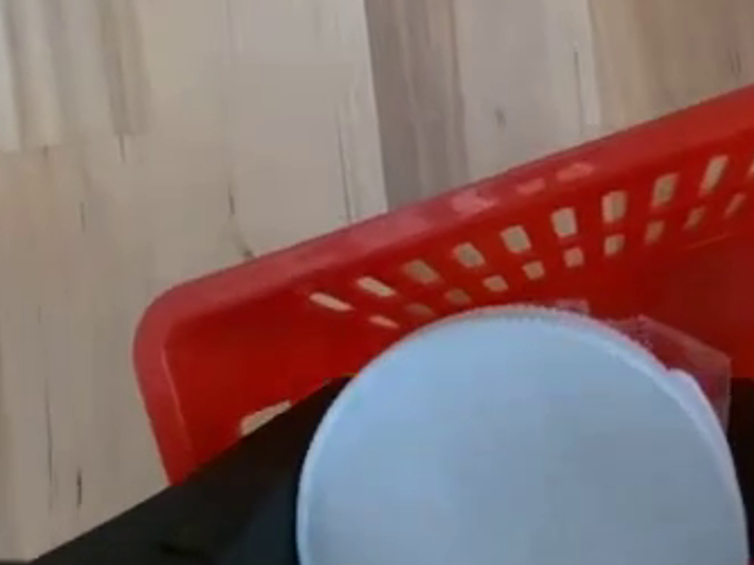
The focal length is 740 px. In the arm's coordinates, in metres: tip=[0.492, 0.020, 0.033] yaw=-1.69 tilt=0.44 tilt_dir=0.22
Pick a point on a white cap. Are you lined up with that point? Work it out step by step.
White cap: at (520, 505)
Spot straight below the gripper: (556, 403)
Gap right in the picture ≈ 0.000 m
Gap up in the picture ≈ -0.005 m
Picture right, in the arm's axes = (cos(yaw), sin(yaw)) = (cos(-1.69), sin(-1.69)) = (-0.119, -0.993)
Picture up, in the arm's axes = (-sin(yaw), cos(yaw)) = (0.993, -0.119)
Move = gap right * picture right + gap up * picture up = 0.000 * (-0.119, -0.993) + (-0.005) * (0.993, -0.119) = (-0.005, 0.001) m
New position = tip + move = (0.492, 0.020) + (-0.005, 0.001) = (0.487, 0.021) m
Distance to move = sqrt((-0.005)^2 + 0.001^2) = 0.005 m
Lined up (within 0.02 m)? 0.005 < 0.02, so yes
